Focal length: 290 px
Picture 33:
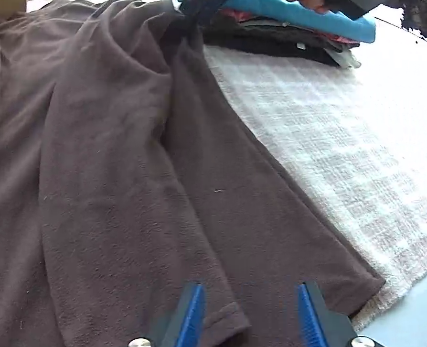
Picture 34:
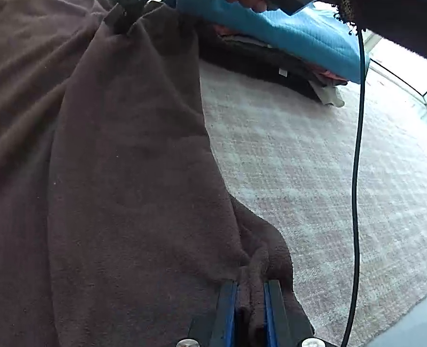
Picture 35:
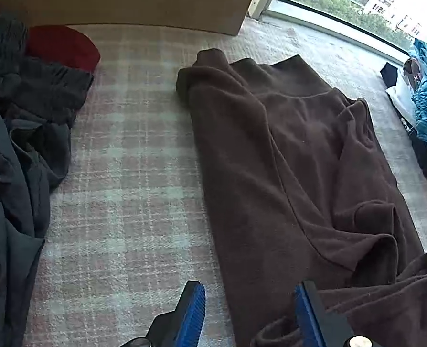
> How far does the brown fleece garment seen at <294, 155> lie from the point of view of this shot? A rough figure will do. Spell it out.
Twenty-five centimetres
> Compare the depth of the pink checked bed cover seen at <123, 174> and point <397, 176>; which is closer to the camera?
The pink checked bed cover seen at <123, 174>
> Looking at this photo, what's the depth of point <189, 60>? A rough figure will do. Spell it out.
Thirty-two centimetres
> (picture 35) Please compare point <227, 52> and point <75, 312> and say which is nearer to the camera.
Point <75, 312>
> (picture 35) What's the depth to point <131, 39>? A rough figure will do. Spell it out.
Thirty-one centimetres
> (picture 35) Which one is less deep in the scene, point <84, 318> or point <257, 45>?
Point <84, 318>
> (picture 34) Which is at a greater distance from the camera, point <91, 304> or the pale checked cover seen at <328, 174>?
The pale checked cover seen at <328, 174>
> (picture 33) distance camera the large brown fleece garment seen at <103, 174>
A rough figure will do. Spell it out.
Twenty centimetres
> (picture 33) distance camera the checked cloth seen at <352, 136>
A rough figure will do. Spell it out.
Thirty centimetres
